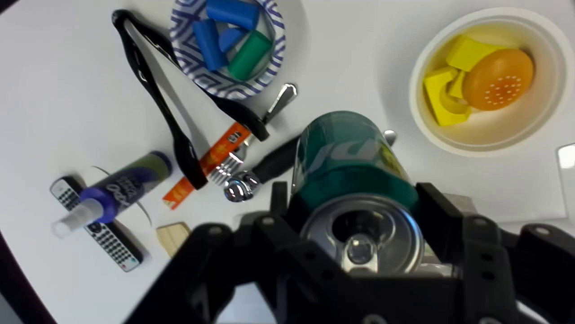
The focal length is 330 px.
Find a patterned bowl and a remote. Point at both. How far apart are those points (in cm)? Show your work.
Patterned bowl: pixel (276, 49), depth ~ 39.6 cm
Remote: pixel (114, 245), depth ~ 60.4 cm
Gap across the image ~ 41.8 cm
Depth gap = 60.4 - 39.6 = 20.8 cm
Straight-line distance = sqrt(gap across the image**2 + depth gap**2) = sqrt(41.8**2 + 20.8**2) = 46.7 cm
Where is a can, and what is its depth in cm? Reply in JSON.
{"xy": [345, 148], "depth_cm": 16.2}
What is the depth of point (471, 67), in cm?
35.5
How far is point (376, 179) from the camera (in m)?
0.139
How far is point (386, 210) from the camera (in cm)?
13.6
